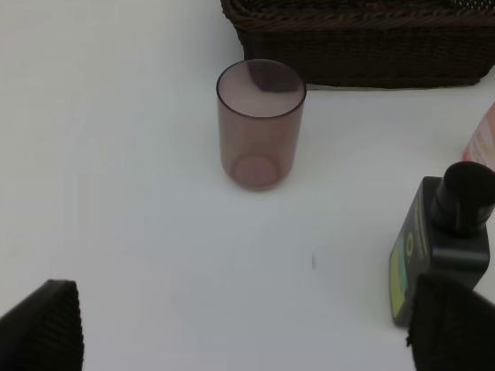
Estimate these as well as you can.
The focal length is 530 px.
Name the object, the dark basket @ 373,18 or the dark green pump bottle @ 443,234, that is farther from the gripper's fingertips.
=> dark basket
Is the gripper positioned right of where the pink bottle @ 488,145 is? Write 1 for yes and 0 for no.
=> 0
Versus the dark green pump bottle @ 443,234, is the translucent pinkish cup further right or further left in the image?
=> left
If the robot picked up the translucent pinkish cup and carried it over to the dark basket @ 373,18, would it move up or down in the image?
=> up
On screen, must the pink bottle @ 488,145 move down or up to reach the dark basket @ 373,18?
=> up
